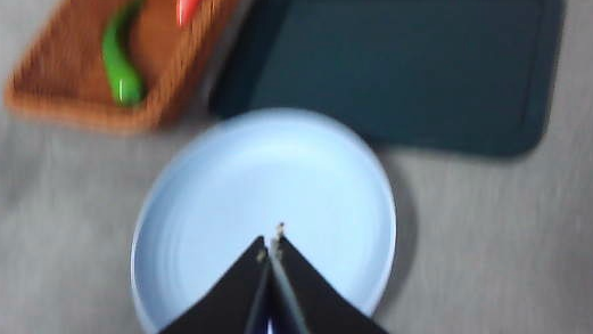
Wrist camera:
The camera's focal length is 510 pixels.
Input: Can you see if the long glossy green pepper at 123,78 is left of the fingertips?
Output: yep
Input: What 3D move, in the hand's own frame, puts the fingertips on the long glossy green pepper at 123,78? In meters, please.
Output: 0.137 meters to the left, 0.039 meters down, 0.366 meters forward
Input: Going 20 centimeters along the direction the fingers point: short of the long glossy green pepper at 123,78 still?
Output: yep
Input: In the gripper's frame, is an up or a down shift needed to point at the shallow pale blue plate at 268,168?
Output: down
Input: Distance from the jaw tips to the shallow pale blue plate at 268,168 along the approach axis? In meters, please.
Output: 0.276 meters
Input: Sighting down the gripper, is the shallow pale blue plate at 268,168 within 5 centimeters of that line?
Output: nope
